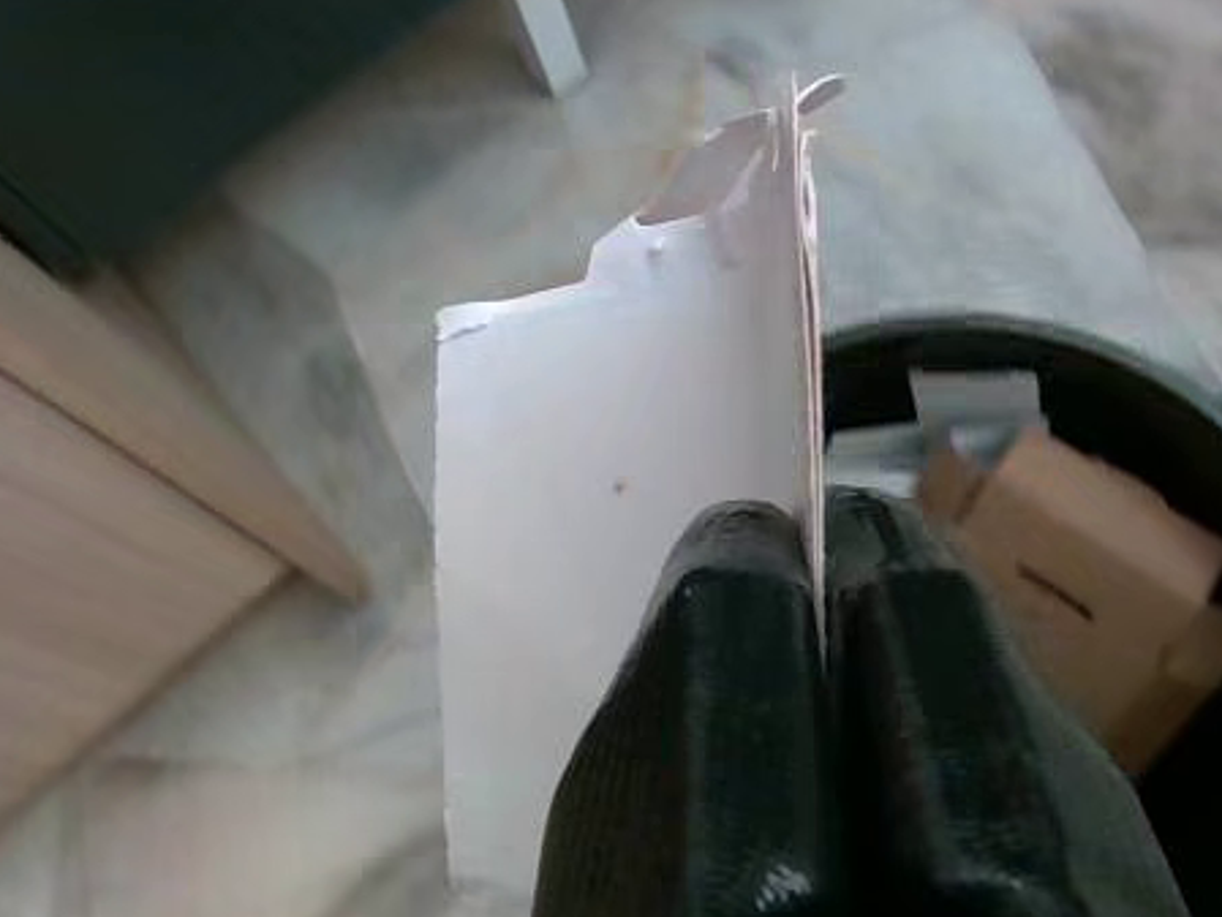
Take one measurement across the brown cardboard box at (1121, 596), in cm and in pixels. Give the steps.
Real size ~ 13.4 cm
Opposite edges: (999, 464), (1209, 692)
Apparent size = sqrt((1209 - 999)**2 + (692 - 464)**2) = 310 px
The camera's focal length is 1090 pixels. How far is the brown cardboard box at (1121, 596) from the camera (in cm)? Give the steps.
Distance = focal length * real size / apparent size = 1090 * 13.4 / 310 = 47.1 cm
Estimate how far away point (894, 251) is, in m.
0.85
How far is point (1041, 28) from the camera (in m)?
0.91
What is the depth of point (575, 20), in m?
0.97
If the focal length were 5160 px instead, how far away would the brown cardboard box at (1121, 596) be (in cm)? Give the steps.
Distance = focal length * real size / apparent size = 5160 * 13.4 / 310 = 223.0 cm
